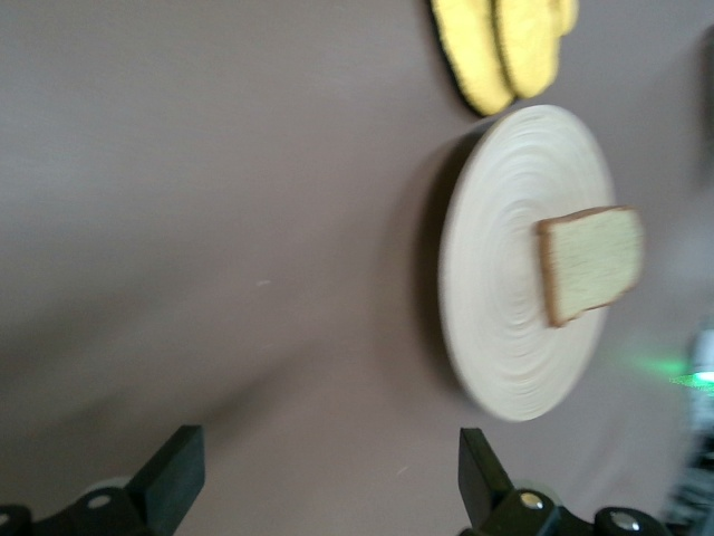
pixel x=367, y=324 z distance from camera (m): 0.329
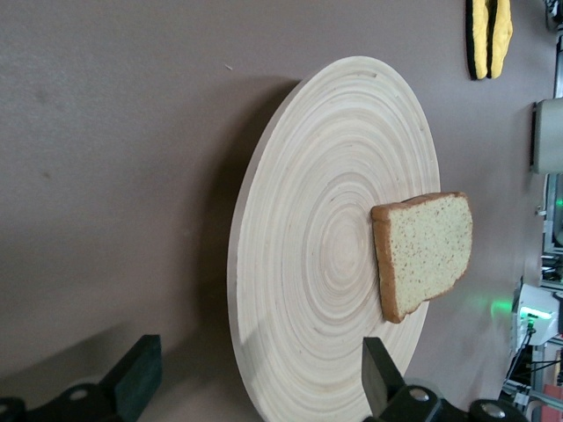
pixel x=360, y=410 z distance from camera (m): 0.297
